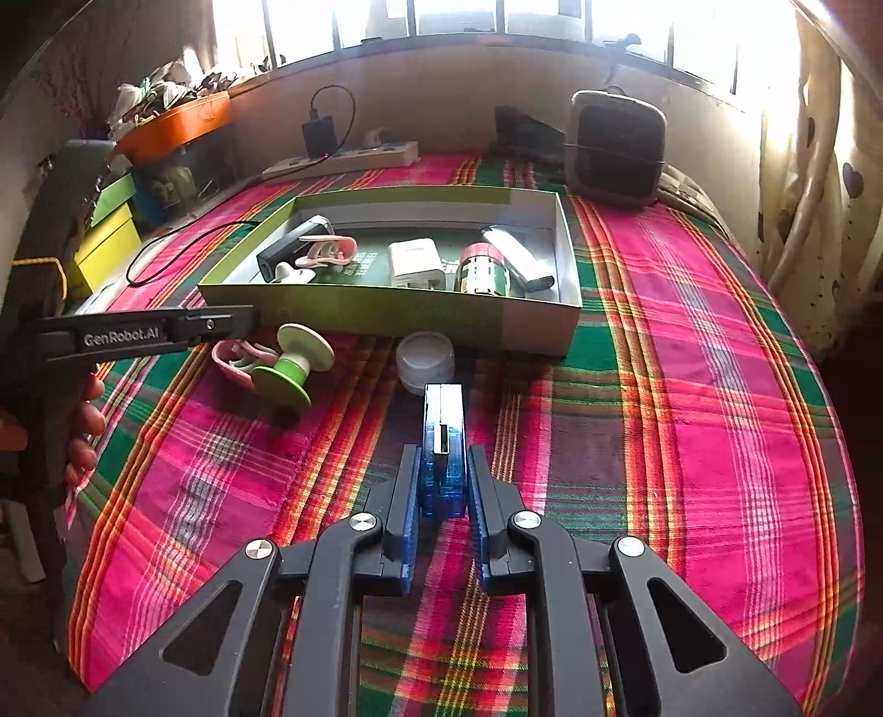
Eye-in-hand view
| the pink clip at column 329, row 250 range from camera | 23 cm |
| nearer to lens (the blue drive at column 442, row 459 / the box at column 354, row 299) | the blue drive |
